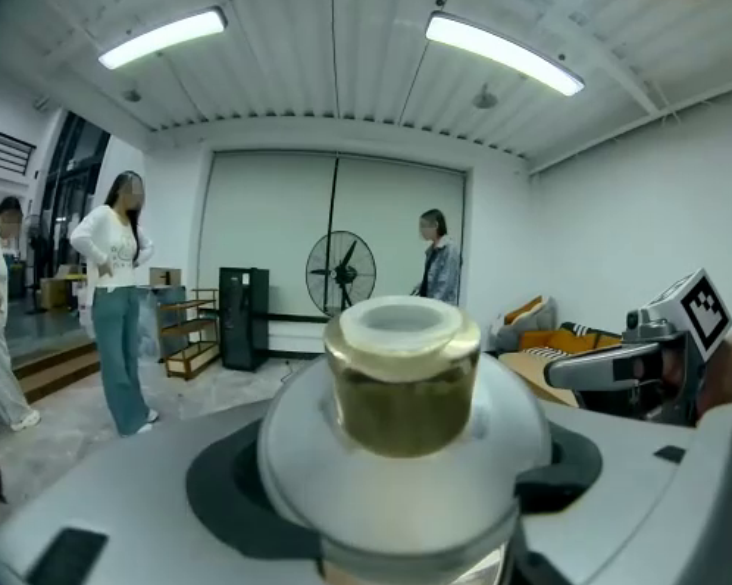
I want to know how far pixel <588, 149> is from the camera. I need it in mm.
1512 mm from the camera.
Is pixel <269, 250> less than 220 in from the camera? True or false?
True.
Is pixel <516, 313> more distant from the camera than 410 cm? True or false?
False.
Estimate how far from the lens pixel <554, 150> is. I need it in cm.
187.0 cm.
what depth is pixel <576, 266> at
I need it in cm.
188.9 cm, roughly.
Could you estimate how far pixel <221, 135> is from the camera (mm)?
2294 mm or so.
